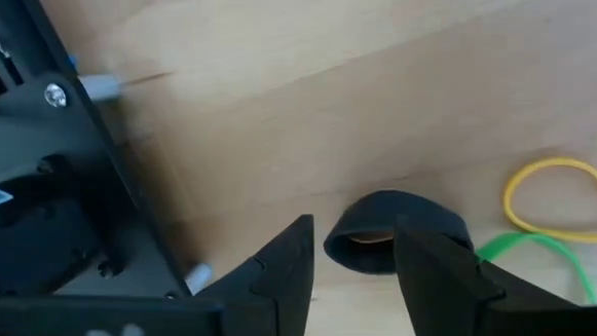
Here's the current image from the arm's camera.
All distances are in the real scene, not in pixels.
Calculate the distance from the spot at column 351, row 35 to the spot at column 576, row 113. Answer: 3.0in
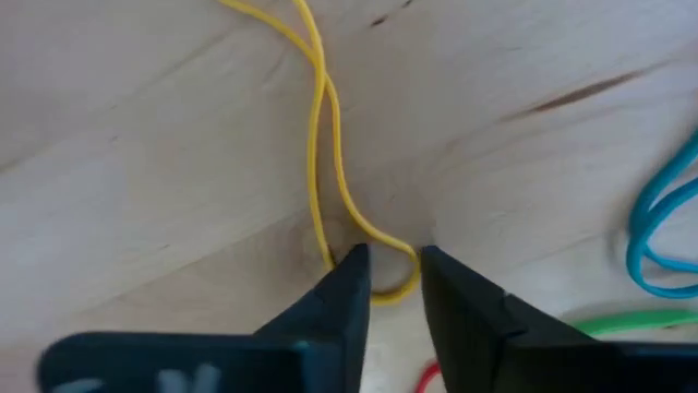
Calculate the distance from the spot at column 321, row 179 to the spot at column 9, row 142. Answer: 3.1in
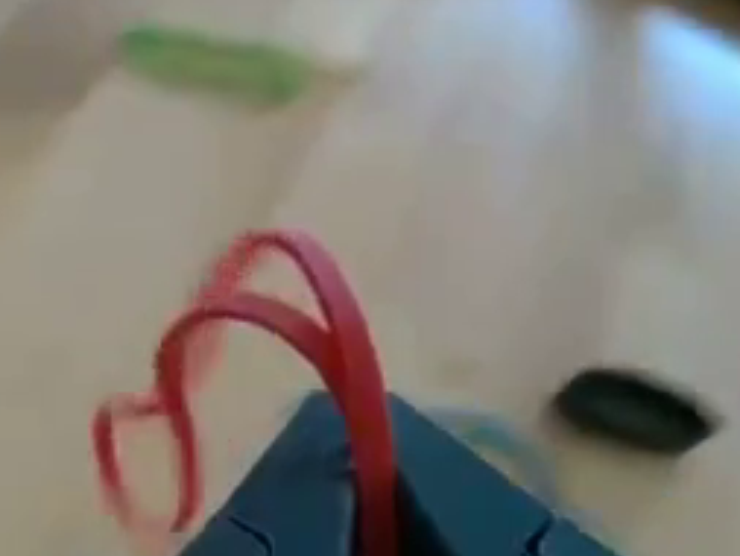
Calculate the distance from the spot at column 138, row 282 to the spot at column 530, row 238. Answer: 6.8in
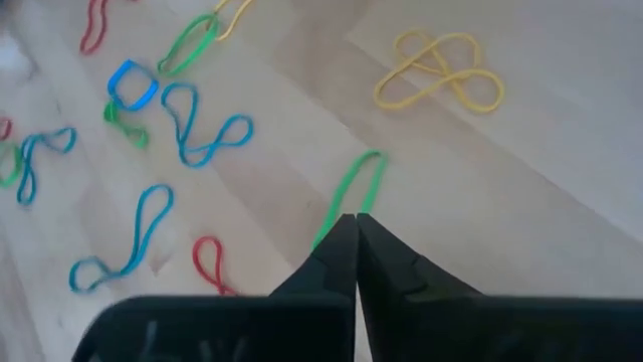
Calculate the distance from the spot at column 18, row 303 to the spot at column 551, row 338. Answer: 17.6in
